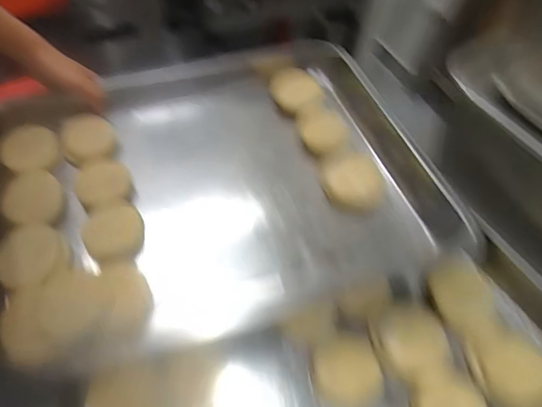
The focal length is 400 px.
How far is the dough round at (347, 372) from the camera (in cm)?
38.1
